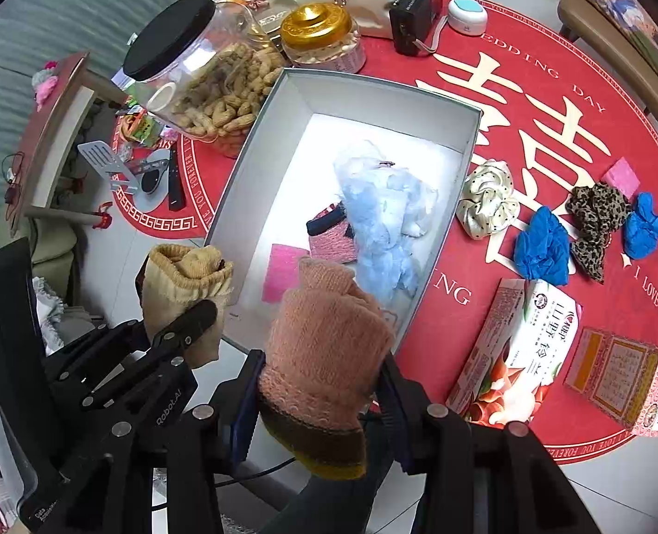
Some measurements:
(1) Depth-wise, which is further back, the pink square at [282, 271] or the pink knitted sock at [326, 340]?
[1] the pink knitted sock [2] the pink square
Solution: 2
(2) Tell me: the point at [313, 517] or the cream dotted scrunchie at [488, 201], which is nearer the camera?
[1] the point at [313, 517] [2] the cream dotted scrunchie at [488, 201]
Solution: 2
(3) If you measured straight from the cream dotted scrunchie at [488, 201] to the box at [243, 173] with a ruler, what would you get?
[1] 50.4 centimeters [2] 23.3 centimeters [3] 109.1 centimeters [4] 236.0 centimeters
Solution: 2
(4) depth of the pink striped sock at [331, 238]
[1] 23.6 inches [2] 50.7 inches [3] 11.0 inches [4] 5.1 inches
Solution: 3
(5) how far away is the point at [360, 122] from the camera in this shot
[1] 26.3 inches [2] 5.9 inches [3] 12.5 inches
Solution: 3
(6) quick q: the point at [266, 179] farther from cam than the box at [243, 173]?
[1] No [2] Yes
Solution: 2
